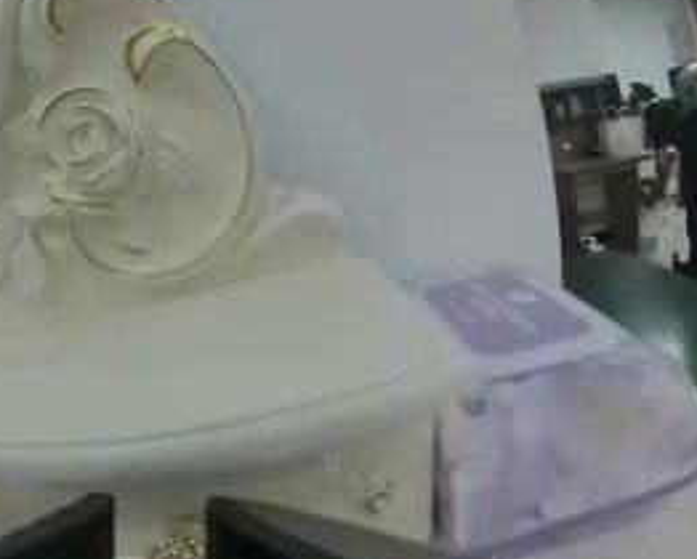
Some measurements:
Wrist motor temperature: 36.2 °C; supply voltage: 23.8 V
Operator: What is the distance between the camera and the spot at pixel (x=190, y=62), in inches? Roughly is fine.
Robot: 7 inches.
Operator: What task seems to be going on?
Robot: The gripper is near a shiny knob below the curved top, perhaps to open a drawer, though the photo alone doesn't make the task certain.
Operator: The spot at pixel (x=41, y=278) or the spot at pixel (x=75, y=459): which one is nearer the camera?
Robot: The spot at pixel (x=75, y=459).
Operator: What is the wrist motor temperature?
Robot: The wrist motor temperature is 36.2 °C.
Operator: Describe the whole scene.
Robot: A cream piece of furniture with a carved rose, gold accents and a curved top fills the left side, with a purple and white package to its right. Dark gripper parts show along the bottom edge. In the background at the upper right, a person in dark clothing is near a dark desk with a white bag on it.
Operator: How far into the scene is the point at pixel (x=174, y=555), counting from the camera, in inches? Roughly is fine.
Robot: 5 inches.
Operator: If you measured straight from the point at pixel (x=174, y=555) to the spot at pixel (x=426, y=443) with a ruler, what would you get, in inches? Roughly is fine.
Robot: 4 inches.
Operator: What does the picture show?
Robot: It shows a cream, ornately carved piece of furniture with gold trim, next to a purple and white package.
